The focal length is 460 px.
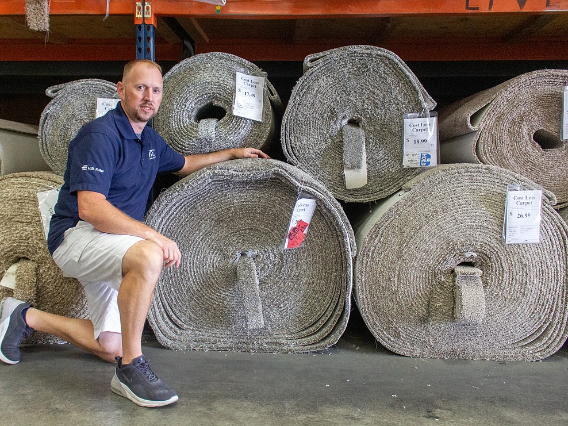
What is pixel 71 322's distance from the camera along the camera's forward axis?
132 centimetres

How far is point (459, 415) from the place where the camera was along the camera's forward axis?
41.0 inches

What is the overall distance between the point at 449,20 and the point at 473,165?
592mm

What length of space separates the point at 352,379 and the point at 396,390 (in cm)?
12

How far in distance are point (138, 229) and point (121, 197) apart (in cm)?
17

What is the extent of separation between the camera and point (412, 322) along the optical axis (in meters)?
1.38

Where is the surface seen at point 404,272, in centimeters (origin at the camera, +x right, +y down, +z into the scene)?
(35, 18, 136)

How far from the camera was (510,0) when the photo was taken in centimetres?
140

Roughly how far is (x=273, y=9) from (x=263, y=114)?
0.33 meters

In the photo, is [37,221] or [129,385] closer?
[129,385]

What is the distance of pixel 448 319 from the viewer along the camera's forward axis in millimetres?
1358

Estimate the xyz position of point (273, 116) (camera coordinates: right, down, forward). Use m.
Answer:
(-0.03, -0.32, 1.54)

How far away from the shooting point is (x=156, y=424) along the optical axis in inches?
37.4

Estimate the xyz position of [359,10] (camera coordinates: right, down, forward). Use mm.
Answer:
(231, -623, 1416)

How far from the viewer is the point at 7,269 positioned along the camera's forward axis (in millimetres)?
1387

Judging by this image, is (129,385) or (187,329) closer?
(129,385)

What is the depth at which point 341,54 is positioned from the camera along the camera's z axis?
136cm

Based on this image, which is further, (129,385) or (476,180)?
(476,180)

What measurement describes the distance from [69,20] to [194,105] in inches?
24.0

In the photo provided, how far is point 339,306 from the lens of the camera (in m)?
1.39

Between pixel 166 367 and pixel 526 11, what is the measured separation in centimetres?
148
